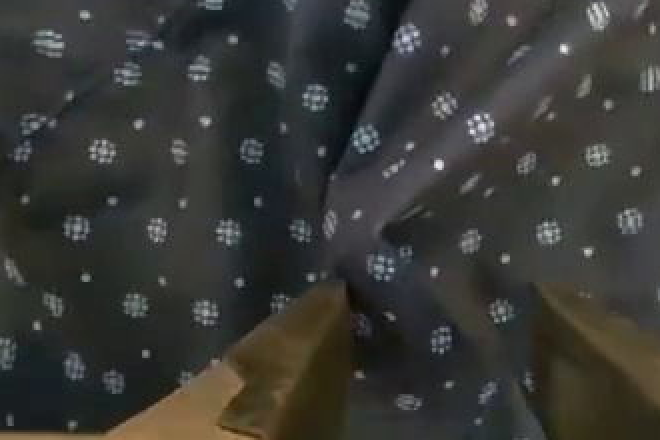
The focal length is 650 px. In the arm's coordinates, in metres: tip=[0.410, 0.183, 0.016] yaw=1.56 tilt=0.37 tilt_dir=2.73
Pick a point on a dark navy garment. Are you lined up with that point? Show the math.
Dark navy garment: at (189, 73)
Going straight down, the gripper lands at: (438, 306)
Error right in the picture ≈ -0.044 m
Error up in the picture ≈ 0.043 m
Picture right, in the arm's axes = (cos(yaw), sin(yaw)) = (cos(1.56), sin(1.56)) = (0.011, 1.000)
Picture up, in the arm's axes = (-sin(yaw), cos(yaw)) = (-1.000, 0.011)
Move = error right · picture right + error up · picture up = -0.044 · (0.011, 1.000) + 0.043 · (-1.000, 0.011) = (-0.043, -0.044) m
Target = tip + move = (0.410, 0.183) + (-0.043, -0.044) = (0.367, 0.139) m
Distance to move = √((-0.043)² + (-0.044)²) = 0.062 m
Lined up (within 0.02 m)? 0.062 ≥ 0.02, so no
